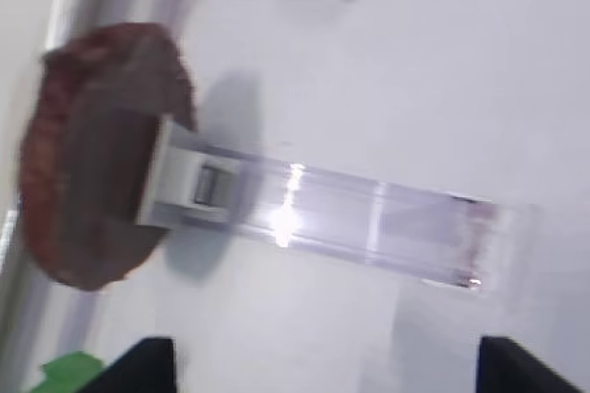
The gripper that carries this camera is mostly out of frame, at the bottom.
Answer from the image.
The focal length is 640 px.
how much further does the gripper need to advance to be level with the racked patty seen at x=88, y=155 0.083m
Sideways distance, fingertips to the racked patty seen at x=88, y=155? left: 0.070m
